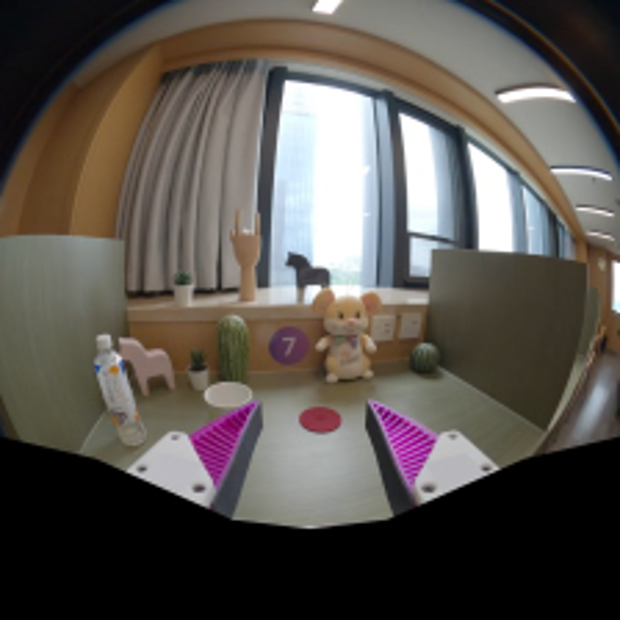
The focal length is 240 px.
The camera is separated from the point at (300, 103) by 105.7 cm.
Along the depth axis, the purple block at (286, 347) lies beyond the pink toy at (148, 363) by 21.2 cm.
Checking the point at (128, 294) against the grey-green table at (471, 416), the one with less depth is the grey-green table at (471, 416).
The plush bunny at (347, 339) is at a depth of 64.8 cm.
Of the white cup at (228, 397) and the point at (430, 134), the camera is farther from the point at (430, 134).
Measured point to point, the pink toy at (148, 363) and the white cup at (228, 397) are 24.4 cm apart.
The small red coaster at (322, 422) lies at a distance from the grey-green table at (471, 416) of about 36.3 cm.
